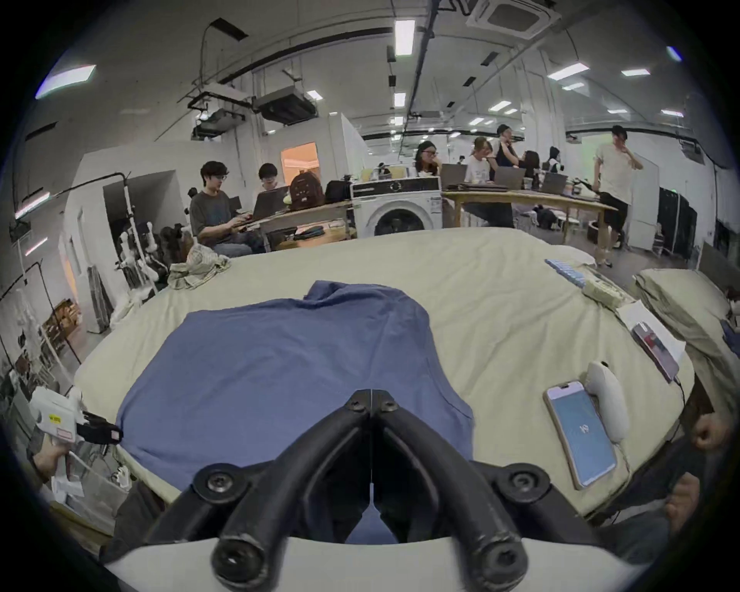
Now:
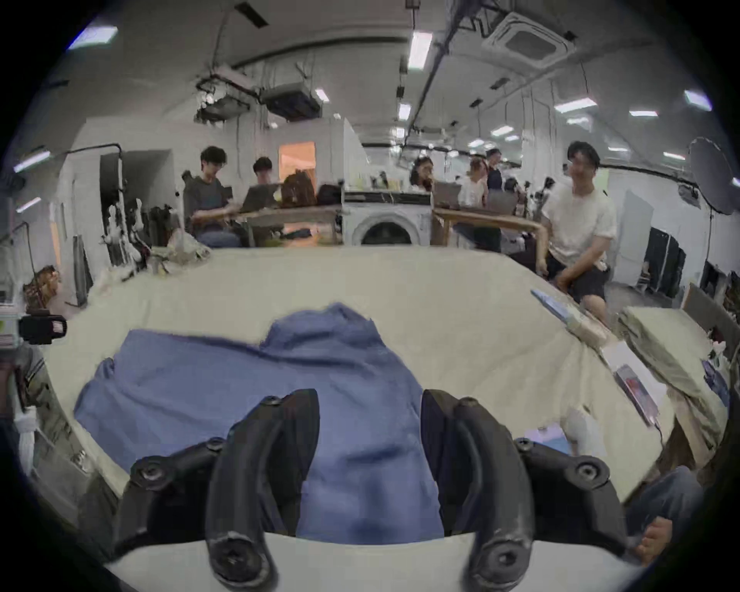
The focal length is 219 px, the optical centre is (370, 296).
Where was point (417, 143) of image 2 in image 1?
[417, 129]
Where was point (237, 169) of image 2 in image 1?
[241, 179]
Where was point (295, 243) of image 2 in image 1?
[310, 242]
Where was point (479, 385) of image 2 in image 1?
[499, 349]
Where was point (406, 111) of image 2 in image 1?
[401, 99]
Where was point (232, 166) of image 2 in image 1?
[236, 177]
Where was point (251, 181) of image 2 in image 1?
[258, 189]
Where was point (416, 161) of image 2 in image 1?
[419, 146]
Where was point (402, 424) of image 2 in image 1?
[430, 390]
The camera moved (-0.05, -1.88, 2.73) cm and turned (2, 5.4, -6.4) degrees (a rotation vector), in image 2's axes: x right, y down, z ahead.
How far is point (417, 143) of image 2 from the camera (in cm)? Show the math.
Match in image 1: (417, 129)
Lens distortion: too large to triangulate
Depth ≈ 638.0 cm
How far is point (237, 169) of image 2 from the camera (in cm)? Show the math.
Match in image 1: (241, 179)
Lens distortion: too large to triangulate
Depth ≈ 465.0 cm
